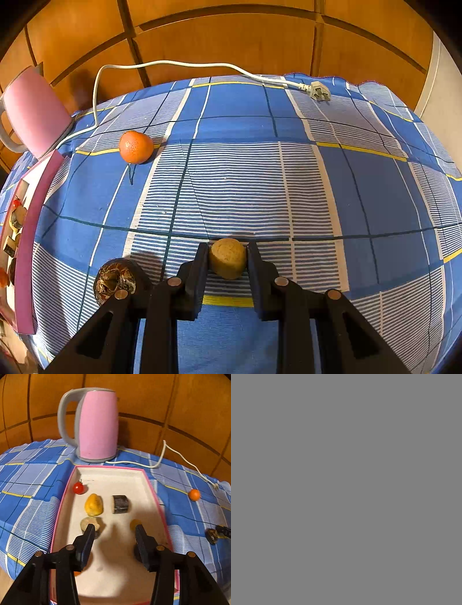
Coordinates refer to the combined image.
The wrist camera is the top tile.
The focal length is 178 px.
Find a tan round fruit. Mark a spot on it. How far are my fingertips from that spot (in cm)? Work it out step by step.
Where the fingertips would meet: pixel (228, 250), depth ~ 12.9 cm
Tan round fruit: pixel (227, 258), depth ~ 10.5 cm
Ahead = object depth - fingertip depth = 10.5 - 12.9 = -2.4 cm
Right of the fingertips ~ -0.1 cm
Down from the fingertips ~ -0.1 cm
Straight-line distance = sqrt(ahead**2 + right**2 + down**2) = sqrt((-2.4)**2 + (-0.1)**2 + (-0.1)**2) = 2.4 cm
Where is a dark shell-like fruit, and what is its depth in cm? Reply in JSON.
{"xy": [116, 280], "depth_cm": 9.2}
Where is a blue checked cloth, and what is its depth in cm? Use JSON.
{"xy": [288, 186], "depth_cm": 14.8}
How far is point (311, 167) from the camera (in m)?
0.157
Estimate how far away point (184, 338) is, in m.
0.090
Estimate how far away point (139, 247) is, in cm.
12.9
